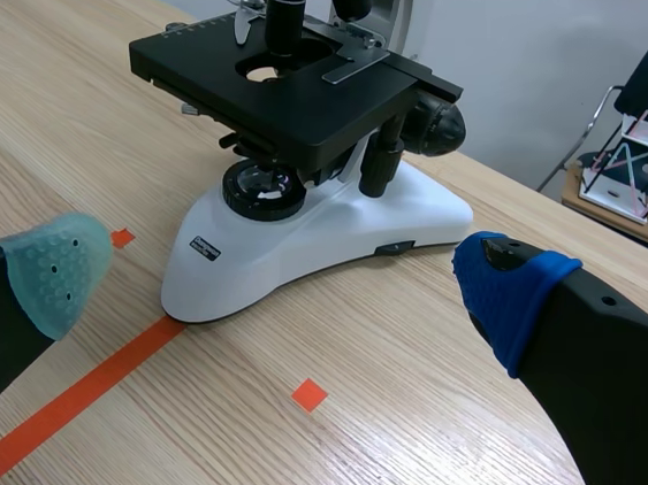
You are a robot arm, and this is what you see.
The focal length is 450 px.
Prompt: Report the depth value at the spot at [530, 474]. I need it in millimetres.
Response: 319 mm.

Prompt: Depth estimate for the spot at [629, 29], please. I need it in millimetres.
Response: 1227 mm.

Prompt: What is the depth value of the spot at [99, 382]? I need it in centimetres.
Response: 30.7 cm.

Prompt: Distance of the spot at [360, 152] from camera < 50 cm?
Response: Yes.

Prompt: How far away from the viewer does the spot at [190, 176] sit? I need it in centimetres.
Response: 47.1 cm.

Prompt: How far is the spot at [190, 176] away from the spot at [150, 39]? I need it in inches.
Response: 8.3 in.

